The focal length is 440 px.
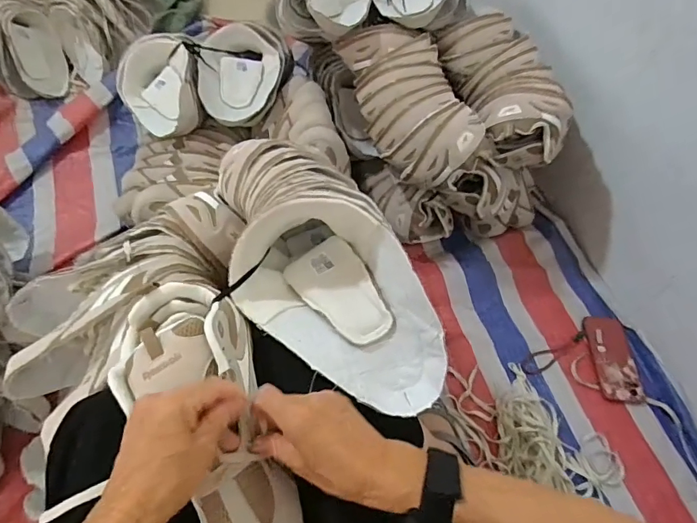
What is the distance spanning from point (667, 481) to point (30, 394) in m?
0.92

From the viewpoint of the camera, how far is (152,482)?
10.93 inches

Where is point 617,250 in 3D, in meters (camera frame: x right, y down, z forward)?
(0.559, -0.024, 0.909)

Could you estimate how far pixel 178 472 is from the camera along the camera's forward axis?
29.0 centimetres

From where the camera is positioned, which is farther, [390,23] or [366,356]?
[390,23]

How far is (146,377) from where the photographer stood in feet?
1.20

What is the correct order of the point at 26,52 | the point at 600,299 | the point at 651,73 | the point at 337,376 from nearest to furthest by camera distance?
the point at 337,376 → the point at 651,73 → the point at 600,299 → the point at 26,52

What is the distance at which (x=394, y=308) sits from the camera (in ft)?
1.58

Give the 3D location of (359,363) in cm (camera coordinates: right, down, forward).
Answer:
(1.1, 10.3, 45.5)

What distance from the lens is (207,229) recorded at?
602 millimetres

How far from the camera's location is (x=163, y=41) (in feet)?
2.97

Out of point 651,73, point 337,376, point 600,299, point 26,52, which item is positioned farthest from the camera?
point 26,52

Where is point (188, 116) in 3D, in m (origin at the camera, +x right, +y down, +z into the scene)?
(-0.295, -0.268, 0.803)

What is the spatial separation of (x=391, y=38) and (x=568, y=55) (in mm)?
419

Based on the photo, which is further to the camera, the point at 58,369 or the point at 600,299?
the point at 600,299

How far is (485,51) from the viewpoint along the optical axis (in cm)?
80.8

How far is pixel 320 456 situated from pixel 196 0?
147.8 cm

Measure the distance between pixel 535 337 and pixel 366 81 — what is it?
584 mm

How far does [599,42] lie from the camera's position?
84.4 centimetres

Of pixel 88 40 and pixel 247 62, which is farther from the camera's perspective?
pixel 88 40

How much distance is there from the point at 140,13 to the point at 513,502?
135.0 centimetres

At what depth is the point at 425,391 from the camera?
1.448ft

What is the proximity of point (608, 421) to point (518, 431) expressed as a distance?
0.17m
